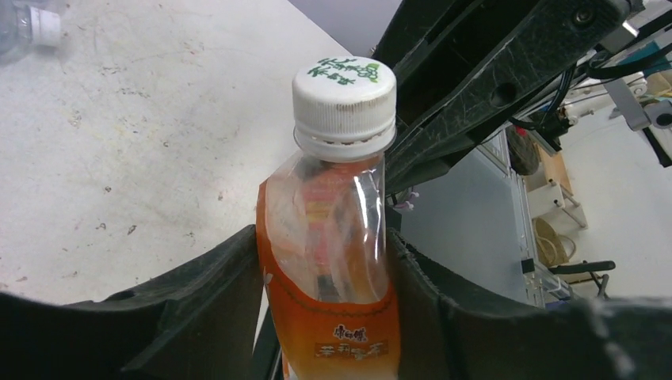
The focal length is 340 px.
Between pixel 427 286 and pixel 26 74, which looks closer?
pixel 427 286

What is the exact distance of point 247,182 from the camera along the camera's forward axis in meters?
0.42

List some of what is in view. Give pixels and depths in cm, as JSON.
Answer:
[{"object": "bottle", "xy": [328, 237], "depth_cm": 10.6}]

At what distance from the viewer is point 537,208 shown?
2.12 meters

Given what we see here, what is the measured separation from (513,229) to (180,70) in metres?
0.78

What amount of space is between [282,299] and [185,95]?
0.38 metres

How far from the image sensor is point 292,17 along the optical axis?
0.61 m

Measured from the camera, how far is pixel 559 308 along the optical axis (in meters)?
0.04

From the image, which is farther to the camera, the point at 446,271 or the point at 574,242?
the point at 574,242

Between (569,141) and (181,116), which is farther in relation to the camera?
(569,141)

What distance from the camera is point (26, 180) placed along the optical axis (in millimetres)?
286

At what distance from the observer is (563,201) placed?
2075 millimetres

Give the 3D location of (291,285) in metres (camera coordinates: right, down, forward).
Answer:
(-0.014, 0.029, 0.108)

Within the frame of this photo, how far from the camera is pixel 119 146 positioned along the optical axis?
1.126 feet

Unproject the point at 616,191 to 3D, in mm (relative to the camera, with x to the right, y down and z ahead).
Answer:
(1724, -18, 2070)

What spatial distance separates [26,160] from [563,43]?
1.270 ft

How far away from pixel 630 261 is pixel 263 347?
7.435 feet

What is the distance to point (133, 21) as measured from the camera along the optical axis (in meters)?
0.41
